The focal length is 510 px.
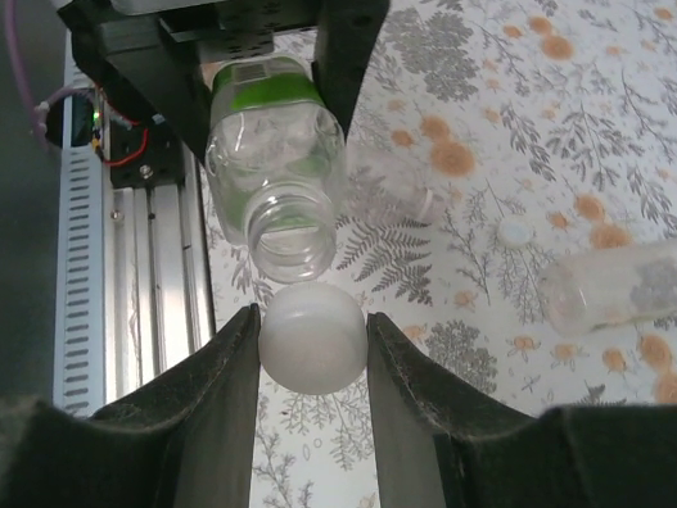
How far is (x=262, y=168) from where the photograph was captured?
0.188 metres

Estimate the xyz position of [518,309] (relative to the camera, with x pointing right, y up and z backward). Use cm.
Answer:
(16.0, -5.0, -45.3)

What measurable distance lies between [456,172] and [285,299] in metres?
0.405

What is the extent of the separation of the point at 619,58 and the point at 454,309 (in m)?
0.395

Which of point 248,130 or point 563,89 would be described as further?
point 563,89

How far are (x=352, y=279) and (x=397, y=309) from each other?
49 millimetres

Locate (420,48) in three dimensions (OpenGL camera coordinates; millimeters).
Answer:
(96, 241, -593)

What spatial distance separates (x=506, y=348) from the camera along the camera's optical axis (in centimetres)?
43.7

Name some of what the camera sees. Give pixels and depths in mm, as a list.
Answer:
- white cap (312, 336): 145 mm

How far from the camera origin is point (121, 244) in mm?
457

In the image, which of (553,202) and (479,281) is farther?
(553,202)

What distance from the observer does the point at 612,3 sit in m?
0.649

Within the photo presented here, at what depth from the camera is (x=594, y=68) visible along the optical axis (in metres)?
0.594

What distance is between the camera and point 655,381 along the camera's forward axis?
0.432 meters

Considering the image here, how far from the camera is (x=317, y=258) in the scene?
0.578 ft

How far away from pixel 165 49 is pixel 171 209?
1.049 ft

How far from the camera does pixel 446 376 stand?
0.096 m

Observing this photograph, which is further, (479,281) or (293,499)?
(479,281)
